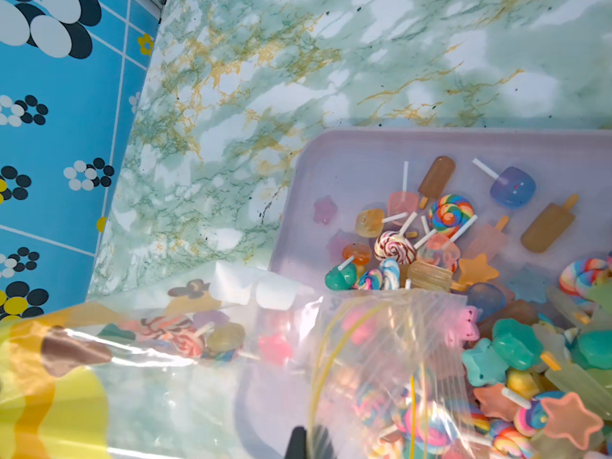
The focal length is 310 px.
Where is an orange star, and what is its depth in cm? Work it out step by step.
Location: (572, 422)
Edges: (553, 437), (581, 400)
Size in the image = √((581 - 553)² + (437 - 400)²) = 46 px
Real size ≈ 1.9 cm
Depth = focal length · real size / size in the image = 310 · 1.9 / 46 = 12.8 cm
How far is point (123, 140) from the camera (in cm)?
54.9
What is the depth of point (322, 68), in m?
0.30
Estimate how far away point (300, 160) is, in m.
0.28
